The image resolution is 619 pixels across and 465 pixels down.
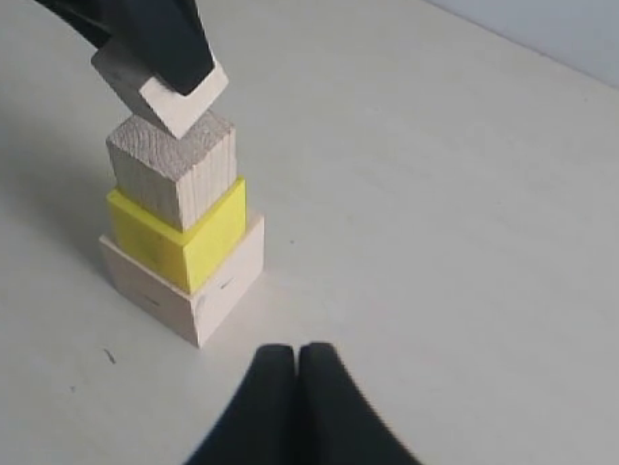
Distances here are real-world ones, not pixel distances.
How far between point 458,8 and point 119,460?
0.539 m

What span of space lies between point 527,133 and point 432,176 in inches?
4.27

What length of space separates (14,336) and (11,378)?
0.104 ft

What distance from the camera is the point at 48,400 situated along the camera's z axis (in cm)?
46.6

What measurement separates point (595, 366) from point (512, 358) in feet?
0.198

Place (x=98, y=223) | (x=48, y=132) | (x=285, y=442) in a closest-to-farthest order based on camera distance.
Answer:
(x=285, y=442), (x=98, y=223), (x=48, y=132)

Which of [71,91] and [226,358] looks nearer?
[226,358]

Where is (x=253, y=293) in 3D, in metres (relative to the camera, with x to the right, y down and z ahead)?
(-0.043, 0.047, 0.519)

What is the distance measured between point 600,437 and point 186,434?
0.939 ft

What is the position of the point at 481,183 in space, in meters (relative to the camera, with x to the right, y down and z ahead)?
(0.150, -0.043, 0.590)

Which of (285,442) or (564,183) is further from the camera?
(564,183)

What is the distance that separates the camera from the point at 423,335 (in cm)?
51.1

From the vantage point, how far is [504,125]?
2.062ft

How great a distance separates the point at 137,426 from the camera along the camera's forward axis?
46.1 cm

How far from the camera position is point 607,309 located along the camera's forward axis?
53.3 cm

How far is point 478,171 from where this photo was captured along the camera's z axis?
597 mm

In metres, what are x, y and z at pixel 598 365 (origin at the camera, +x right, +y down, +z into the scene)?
(0.212, 0.097, 0.508)

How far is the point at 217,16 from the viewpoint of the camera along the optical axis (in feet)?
2.241

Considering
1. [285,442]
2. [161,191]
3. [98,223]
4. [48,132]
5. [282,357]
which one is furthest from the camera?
[48,132]

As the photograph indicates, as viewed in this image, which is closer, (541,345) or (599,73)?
(541,345)

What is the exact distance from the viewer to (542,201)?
0.585 metres

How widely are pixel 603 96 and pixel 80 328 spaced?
1.713 ft

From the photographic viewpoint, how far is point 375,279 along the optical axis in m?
0.532
